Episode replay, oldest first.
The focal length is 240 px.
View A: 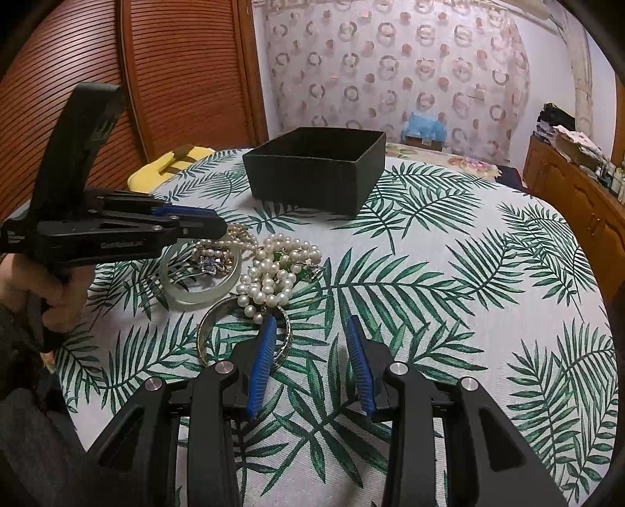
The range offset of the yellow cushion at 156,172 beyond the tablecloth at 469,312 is 17.7 inches.
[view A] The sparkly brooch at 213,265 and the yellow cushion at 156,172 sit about 24.9 inches from each other.
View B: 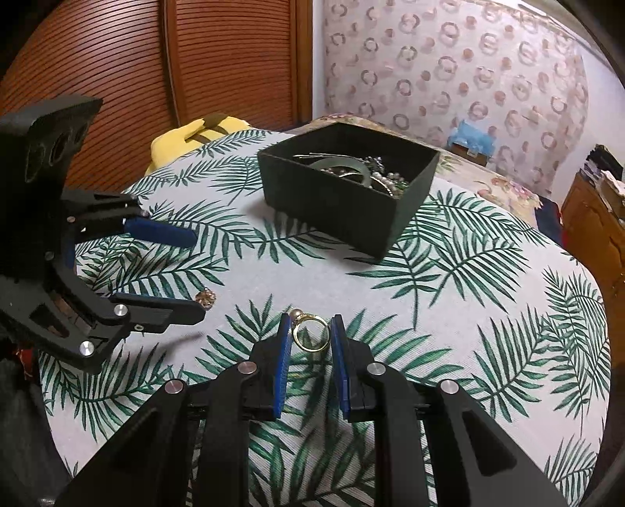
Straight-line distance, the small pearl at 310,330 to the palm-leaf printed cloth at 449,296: 4.1 inches.
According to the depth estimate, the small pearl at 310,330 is 5.7 inches from the camera.
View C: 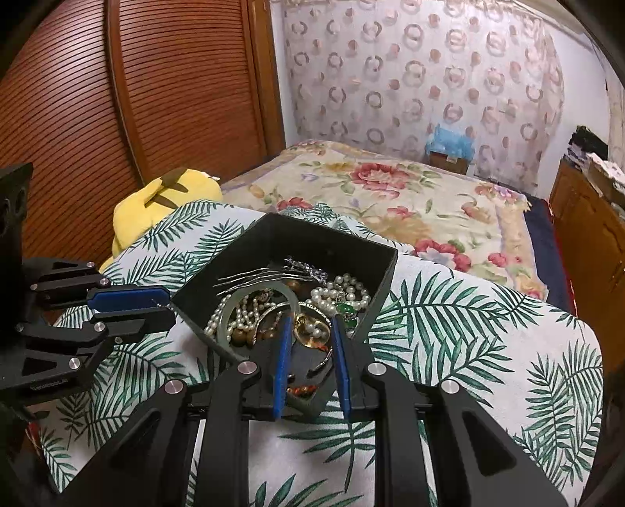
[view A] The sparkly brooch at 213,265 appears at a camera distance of 7.2 inches.
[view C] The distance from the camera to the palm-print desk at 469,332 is 6.8 inches.
